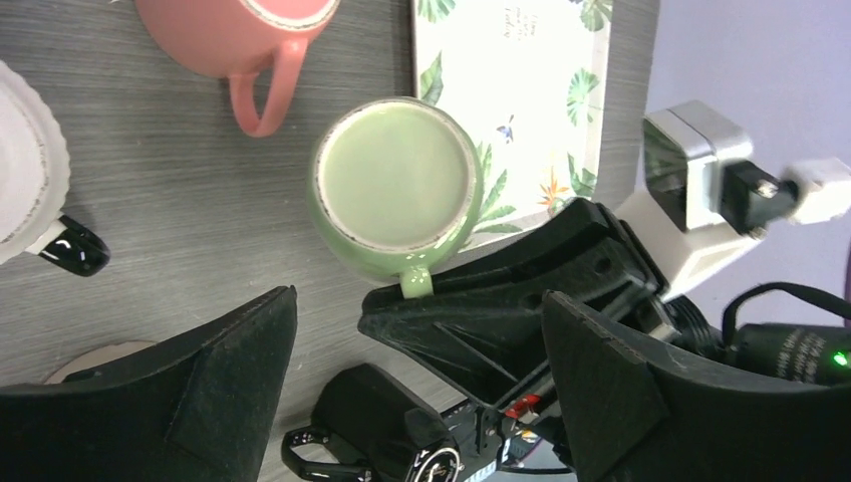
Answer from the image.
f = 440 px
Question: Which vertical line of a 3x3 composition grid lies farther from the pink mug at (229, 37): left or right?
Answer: right

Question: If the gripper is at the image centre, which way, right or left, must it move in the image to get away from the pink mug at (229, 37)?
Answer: right

